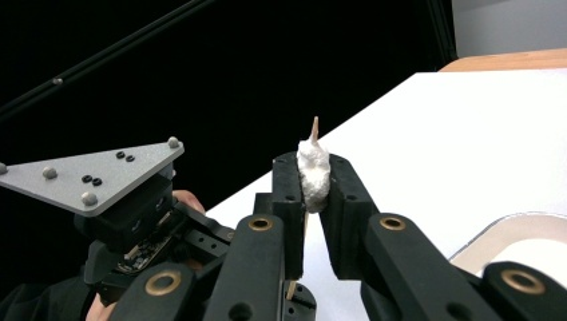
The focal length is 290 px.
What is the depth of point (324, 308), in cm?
22.7
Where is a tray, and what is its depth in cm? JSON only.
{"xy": [514, 232], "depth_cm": 18.9}
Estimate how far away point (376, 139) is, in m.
0.415
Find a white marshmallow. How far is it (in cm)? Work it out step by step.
Location: (312, 175)
Edge pixels: (298, 168), (329, 162)
Span in the image = sqrt((329 - 298)^2 + (168 - 162)^2) = 32 px
Physical span: about 1.1 cm
Depth = focal length * physical span / span in the image = 290 * 1.1 / 32 = 10.0 cm
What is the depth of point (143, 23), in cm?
96.4
